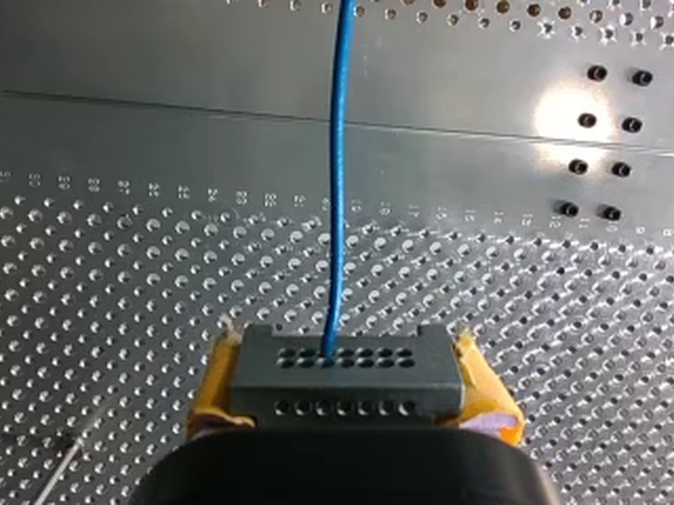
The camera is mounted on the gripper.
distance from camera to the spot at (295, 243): 447mm
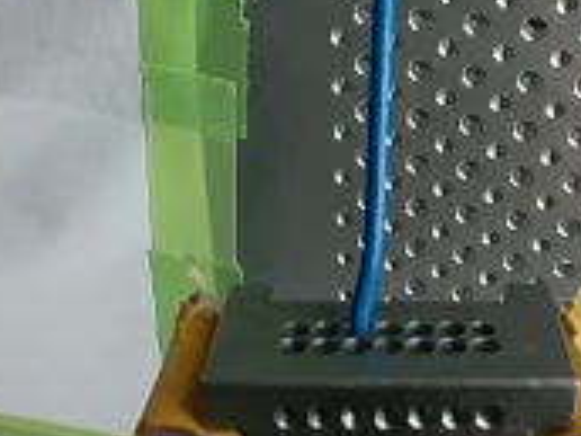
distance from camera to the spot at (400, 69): 369mm
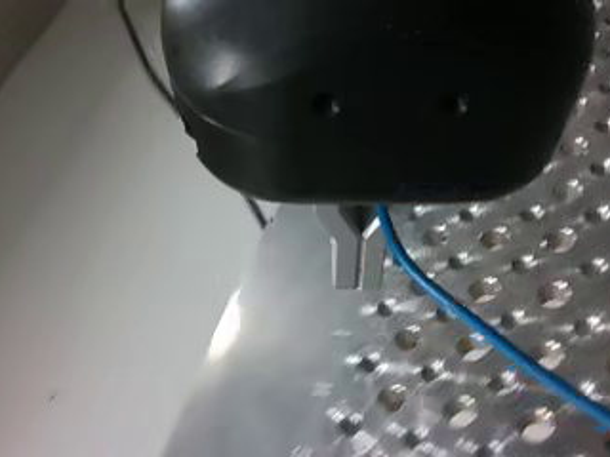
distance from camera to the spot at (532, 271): 179mm
